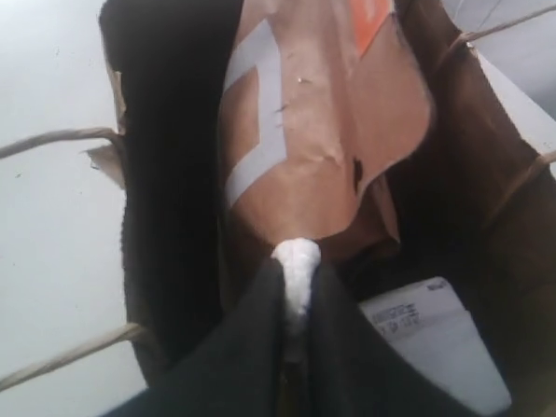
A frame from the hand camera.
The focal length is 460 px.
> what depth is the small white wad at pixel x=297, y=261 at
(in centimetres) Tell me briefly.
Estimated at 11 cm.
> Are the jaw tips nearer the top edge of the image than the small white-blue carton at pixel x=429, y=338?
Yes.
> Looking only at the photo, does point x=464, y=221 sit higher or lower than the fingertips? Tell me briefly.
Point x=464, y=221 is higher in the photo.
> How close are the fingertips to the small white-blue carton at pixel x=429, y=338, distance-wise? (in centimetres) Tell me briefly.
Estimated at 5 cm.
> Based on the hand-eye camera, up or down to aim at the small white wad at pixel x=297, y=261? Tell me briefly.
Needs to go up.
